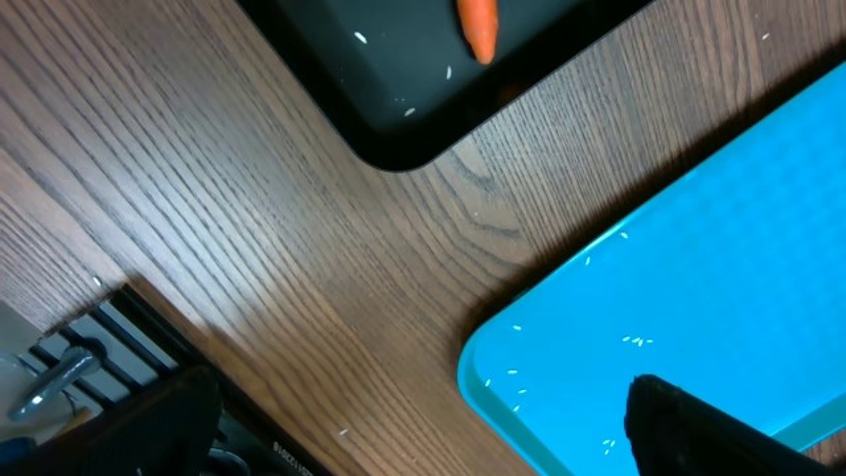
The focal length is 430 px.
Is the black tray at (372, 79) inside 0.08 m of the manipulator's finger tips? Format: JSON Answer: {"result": false}
